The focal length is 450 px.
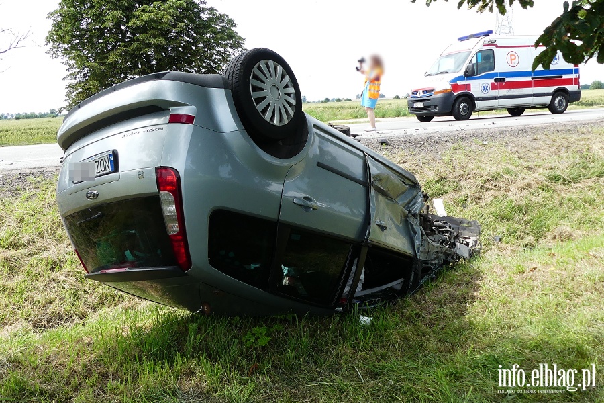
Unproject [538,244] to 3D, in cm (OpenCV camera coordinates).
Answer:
(319, 57, 611)

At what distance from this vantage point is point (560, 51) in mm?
2863

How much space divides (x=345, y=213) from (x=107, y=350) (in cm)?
197

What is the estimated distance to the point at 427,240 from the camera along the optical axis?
14.1ft

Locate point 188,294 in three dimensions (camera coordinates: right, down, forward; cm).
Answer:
(-67, 55, 268)

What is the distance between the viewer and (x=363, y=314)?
3.60m

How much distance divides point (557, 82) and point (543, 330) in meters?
16.1

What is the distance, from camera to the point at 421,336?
3.37 meters

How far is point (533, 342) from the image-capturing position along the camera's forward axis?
9.75ft

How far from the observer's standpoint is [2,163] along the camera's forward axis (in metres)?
8.13

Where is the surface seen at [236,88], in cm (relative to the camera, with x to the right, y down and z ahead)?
(-36, -62, 250)

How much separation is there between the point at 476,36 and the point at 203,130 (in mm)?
15043

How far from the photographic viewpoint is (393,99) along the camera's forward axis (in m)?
65.9

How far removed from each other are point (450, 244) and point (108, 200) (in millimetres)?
3549

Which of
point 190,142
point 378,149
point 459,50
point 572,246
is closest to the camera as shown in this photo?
point 190,142

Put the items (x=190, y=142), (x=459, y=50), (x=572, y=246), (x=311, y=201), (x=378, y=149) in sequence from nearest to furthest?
(x=190, y=142)
(x=311, y=201)
(x=572, y=246)
(x=378, y=149)
(x=459, y=50)

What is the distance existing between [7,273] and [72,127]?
114 inches

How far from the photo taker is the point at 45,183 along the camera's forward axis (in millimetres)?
6227

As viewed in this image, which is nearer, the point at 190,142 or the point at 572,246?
the point at 190,142

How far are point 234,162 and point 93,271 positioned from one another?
1220 millimetres

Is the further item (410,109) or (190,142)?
(410,109)

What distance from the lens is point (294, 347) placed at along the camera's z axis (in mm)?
3223

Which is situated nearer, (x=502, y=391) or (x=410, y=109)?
(x=502, y=391)
